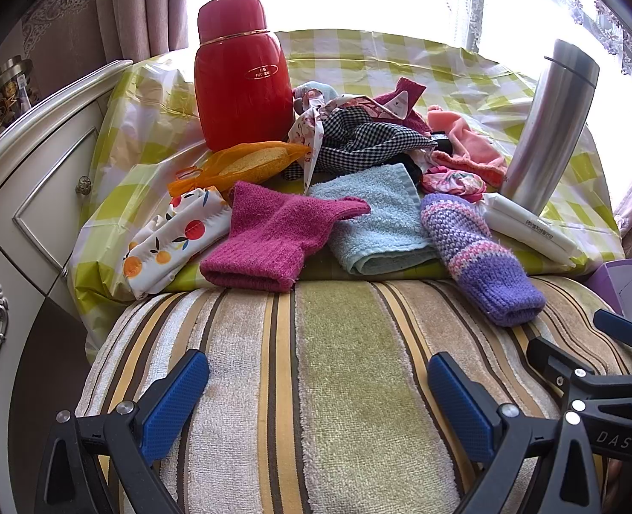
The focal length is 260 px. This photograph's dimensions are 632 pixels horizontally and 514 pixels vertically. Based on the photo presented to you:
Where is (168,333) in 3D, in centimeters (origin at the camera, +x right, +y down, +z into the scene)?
(-8.7, 4.3, 13.1)

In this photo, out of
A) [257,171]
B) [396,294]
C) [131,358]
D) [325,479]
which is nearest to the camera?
[325,479]

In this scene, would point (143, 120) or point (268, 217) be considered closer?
point (268, 217)

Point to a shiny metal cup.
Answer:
(549, 126)

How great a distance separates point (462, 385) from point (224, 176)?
0.792ft

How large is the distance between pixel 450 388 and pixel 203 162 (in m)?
0.368

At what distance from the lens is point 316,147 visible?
22.7cm

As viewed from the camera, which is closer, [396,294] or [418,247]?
[396,294]

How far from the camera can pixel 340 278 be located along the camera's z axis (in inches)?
7.63

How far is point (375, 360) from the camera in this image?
0.111 m

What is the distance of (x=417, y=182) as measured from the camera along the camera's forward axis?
0.260 m

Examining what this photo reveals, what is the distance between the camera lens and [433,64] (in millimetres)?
472

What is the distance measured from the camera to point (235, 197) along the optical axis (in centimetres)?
21.9

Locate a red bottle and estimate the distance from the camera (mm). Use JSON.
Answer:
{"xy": [242, 71], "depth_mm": 243}

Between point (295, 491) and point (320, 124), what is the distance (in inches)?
10.53

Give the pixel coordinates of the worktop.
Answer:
[472,71]

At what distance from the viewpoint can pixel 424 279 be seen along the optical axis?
0.647 feet

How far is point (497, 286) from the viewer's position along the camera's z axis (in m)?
0.132

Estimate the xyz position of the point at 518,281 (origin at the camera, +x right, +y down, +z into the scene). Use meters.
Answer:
(0.134, 0.013, 0.136)

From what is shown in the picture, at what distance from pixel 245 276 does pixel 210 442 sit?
103 mm

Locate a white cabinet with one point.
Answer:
(37, 186)
